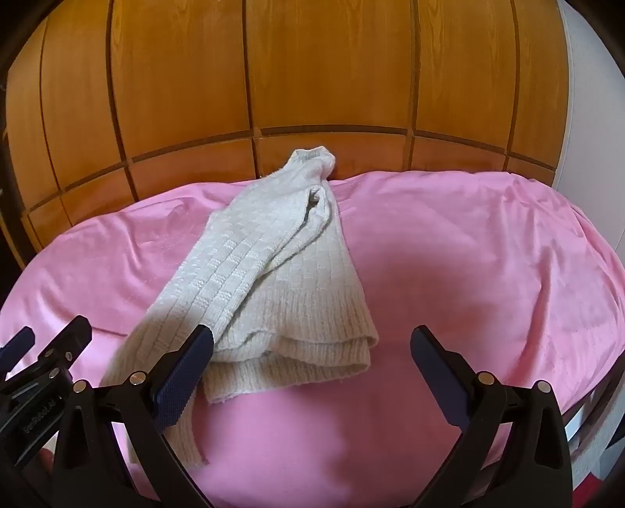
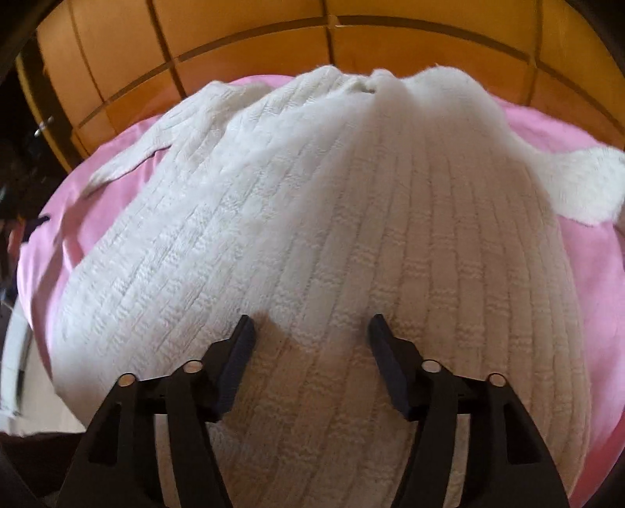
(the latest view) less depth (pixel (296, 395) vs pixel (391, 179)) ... pixel (296, 395)
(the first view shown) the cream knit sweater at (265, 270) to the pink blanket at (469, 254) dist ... 12.9 inches
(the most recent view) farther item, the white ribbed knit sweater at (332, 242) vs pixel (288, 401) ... the white ribbed knit sweater at (332, 242)
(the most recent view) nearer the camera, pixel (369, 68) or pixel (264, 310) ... pixel (264, 310)
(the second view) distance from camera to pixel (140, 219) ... 7.4 inches
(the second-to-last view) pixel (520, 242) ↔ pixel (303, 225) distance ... 17.7 inches
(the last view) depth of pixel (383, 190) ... 6.0 inches
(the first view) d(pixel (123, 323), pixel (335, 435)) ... 13.0 inches
